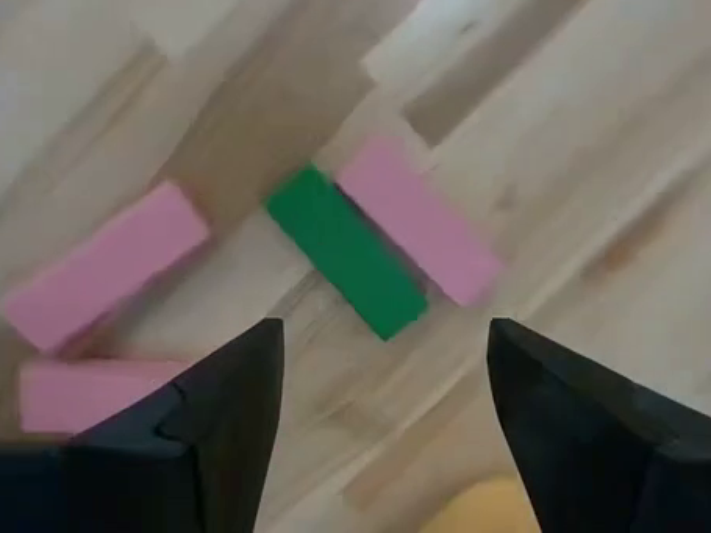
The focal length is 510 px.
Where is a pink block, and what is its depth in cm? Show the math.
Position in the image: (402, 205)
Opposite edges: (360, 154), (486, 288)
Size in pixels = √((486 - 360)² + (288 - 154)²) = 184 px
True size ≈ 7.8 cm
Distance from the camera = focal length · true size / size in pixels = 510 · 7.8 / 184 = 21.6 cm
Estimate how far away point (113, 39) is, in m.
0.17
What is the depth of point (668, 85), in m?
0.22
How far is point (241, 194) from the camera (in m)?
0.20
